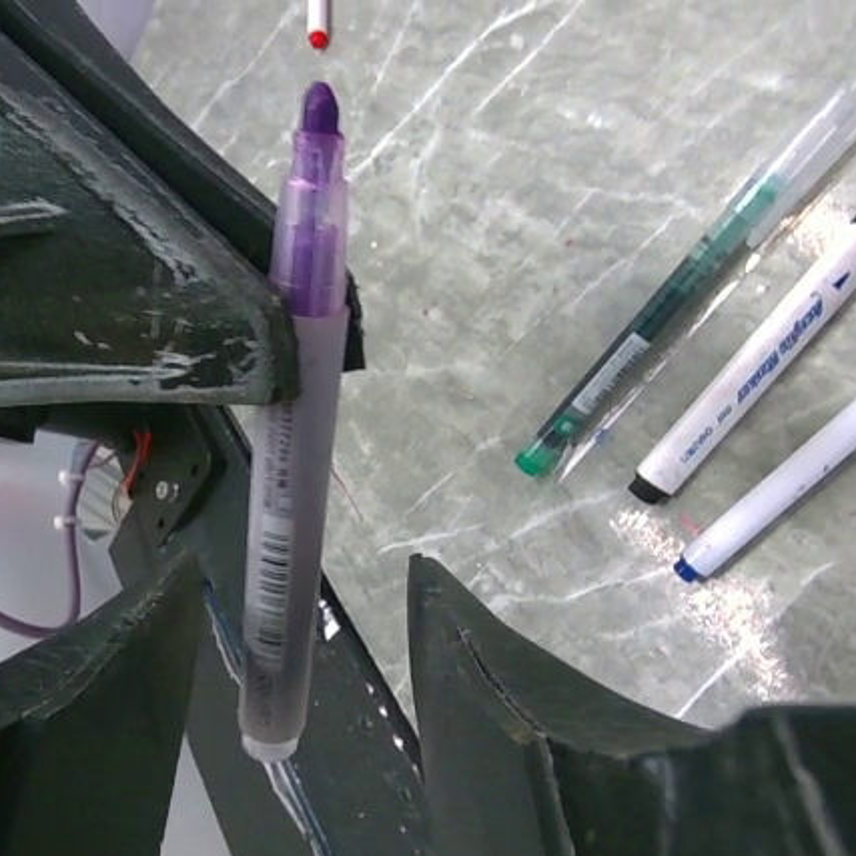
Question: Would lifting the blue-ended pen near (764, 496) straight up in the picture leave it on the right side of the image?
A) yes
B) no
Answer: A) yes

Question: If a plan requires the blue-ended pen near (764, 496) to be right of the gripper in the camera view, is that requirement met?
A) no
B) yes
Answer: B) yes

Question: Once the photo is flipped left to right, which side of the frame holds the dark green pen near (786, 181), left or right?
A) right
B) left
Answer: B) left

